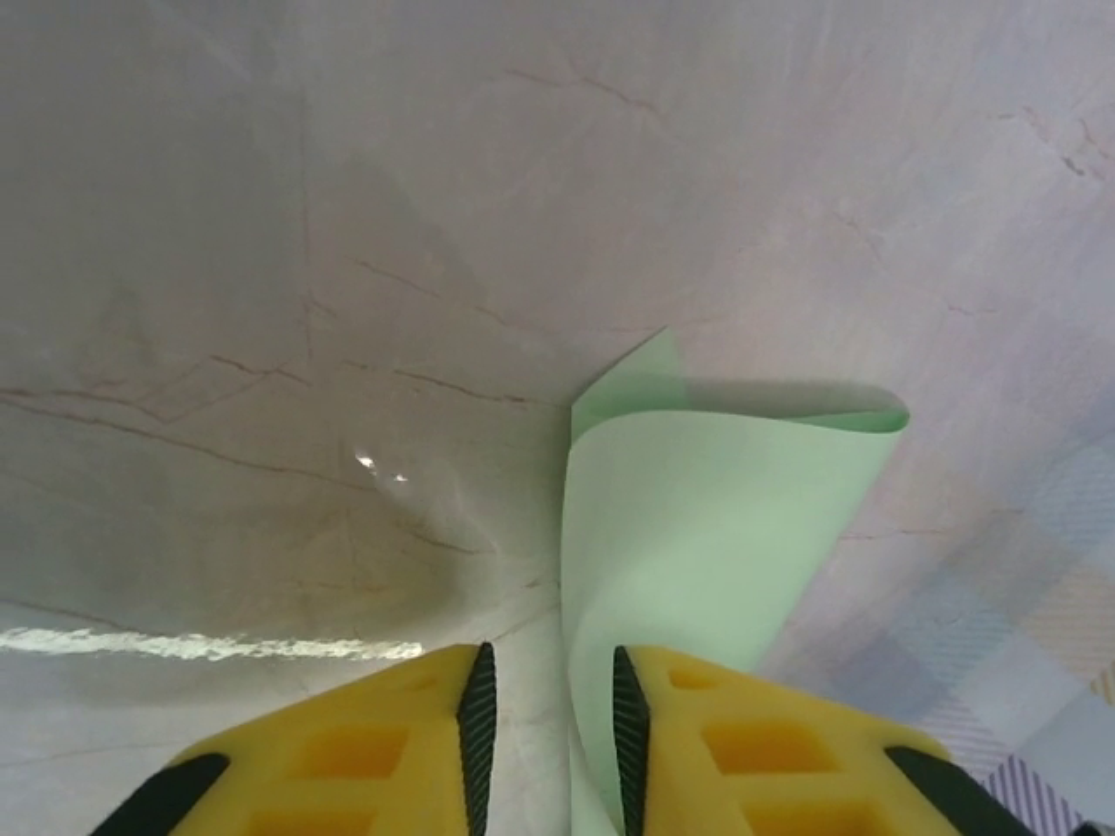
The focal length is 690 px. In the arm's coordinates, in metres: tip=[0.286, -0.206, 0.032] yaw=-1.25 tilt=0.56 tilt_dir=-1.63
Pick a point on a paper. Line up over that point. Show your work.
Paper: at (702, 518)
Spot straight below the gripper: (502, 602)
Offset right in the picture ~ 0.033 m
Offset up in the picture ~ 0.006 m
Picture right, in the arm's axes = (cos(yaw), sin(yaw)) = (cos(-1.25), sin(-1.25)) = (0.315, -0.949)
Picture up, in the arm's axes = (-sin(yaw), cos(yaw)) = (0.949, 0.315)
Move = offset right * picture right + offset up * picture up = 0.033 * (0.315, -0.949) + 0.006 * (0.949, 0.315) = (0.016, -0.029) m
New position = tip + move = (0.286, -0.206) + (0.016, -0.029) = (0.302, -0.235) m
Distance to move = sqrt(0.016**2 + (-0.029)**2) = 0.033 m
Lined up to begin with (within 0.02 m)? 0.033 >= 0.02, so no
